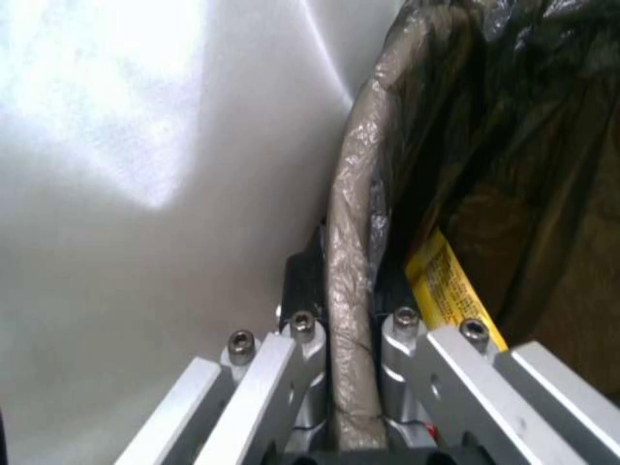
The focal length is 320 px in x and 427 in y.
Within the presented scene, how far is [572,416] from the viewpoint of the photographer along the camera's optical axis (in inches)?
2.59

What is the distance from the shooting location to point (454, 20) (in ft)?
0.408

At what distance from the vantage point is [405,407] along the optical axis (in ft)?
0.316

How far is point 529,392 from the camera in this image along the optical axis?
0.248 ft

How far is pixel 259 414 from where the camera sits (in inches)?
2.75

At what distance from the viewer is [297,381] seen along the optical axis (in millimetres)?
89

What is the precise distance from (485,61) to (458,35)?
30 mm

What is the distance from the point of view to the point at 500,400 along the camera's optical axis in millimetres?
66

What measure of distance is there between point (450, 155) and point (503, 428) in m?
0.127

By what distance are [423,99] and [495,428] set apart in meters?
0.096

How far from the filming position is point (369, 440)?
0.090m

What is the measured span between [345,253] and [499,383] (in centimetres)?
5.0

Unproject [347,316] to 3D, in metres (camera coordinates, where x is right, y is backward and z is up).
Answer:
(0.013, -0.099, -0.020)

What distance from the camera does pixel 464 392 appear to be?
0.071 m

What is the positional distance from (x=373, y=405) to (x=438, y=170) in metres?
0.112

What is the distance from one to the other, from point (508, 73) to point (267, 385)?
0.165 meters

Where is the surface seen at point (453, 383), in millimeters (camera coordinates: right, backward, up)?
(36, -74, -27)

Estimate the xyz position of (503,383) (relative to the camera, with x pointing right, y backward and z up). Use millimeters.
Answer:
(45, -70, -26)
